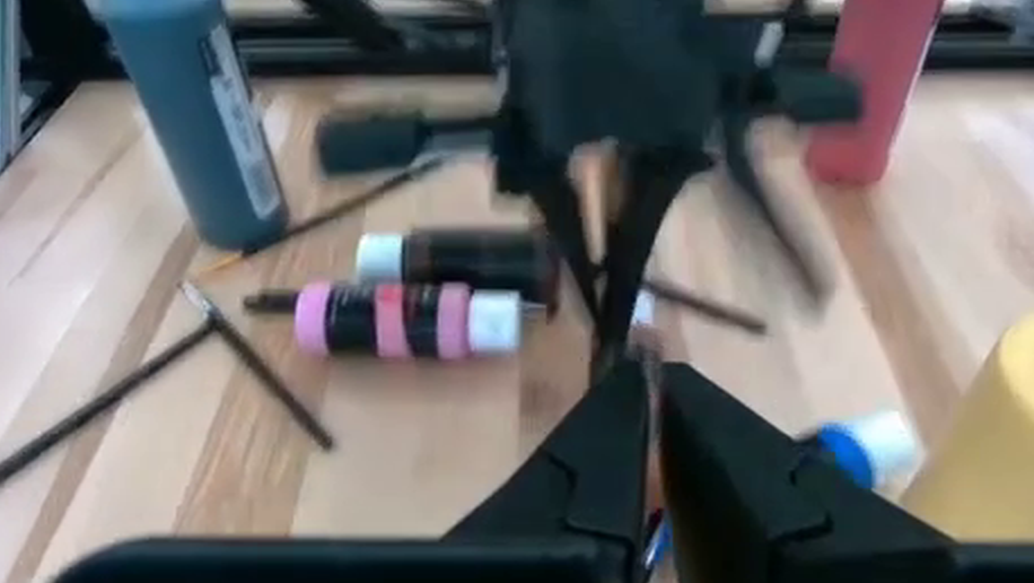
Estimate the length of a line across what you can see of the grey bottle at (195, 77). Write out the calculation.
Actual size ≈ 4.6 cm
Edges: (144, 100), (238, 58)
Size in the image = √((238 - 144)² + (100 - 58)²) = 103 px
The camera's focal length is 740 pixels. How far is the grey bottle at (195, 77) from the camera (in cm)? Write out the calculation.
Distance = focal length × actual size / size in the image = 740 × 4.6 / 103 = 33.0 cm
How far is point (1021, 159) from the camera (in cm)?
47.4
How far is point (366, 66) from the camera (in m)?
0.527
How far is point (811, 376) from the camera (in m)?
0.343
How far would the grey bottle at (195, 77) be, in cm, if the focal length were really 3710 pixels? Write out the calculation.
Distance = focal length × actual size / size in the image = 3710 × 4.6 / 103 = 165.7 cm
